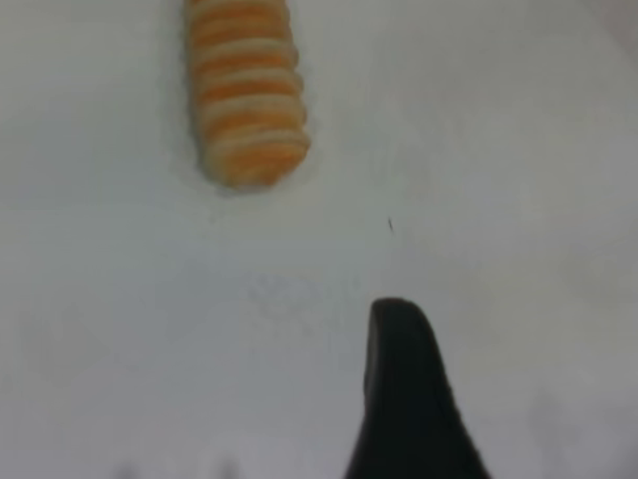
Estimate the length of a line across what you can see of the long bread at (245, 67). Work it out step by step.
Actual size ≈ 6.4 cm
Edges: (189, 75), (298, 61)
Size in the image = √((298 − 189)² + (75 − 61)²) = 110 px
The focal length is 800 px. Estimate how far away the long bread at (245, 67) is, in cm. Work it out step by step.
Depth = focal length × actual size ÷ size in the image = 800 × 6.4 ÷ 110 = 46.5 cm
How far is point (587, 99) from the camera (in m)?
0.519
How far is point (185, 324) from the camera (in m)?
0.425
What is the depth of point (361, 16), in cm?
51.9
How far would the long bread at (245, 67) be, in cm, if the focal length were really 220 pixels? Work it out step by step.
Depth = focal length × actual size ÷ size in the image = 220 × 6.4 ÷ 110 = 12.8 cm
